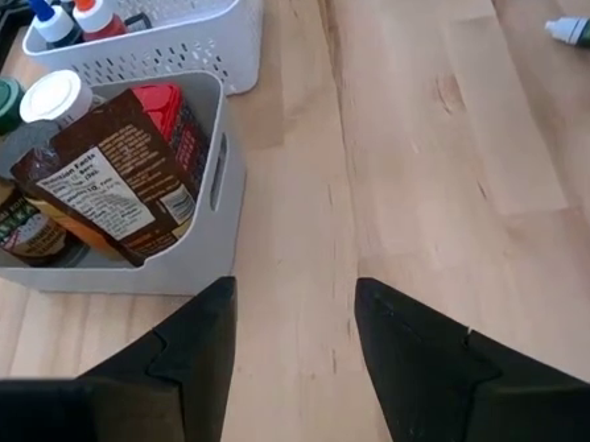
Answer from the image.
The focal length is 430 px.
**Question:** Gripper's leading side when heading for the orange dropper bottle near <102, 24>, camera view: right or left?
**Answer:** Left.

**Question:** Is there more horizontal room between the brown packet near <104, 173> and the left edge of the photo than between it and the right edge?
**Answer:** No.

**Question:** In the camera's view, which way, right or left, should the brown packet near <104, 173> be pushed to move it away from the gripper?
**Answer:** Left.

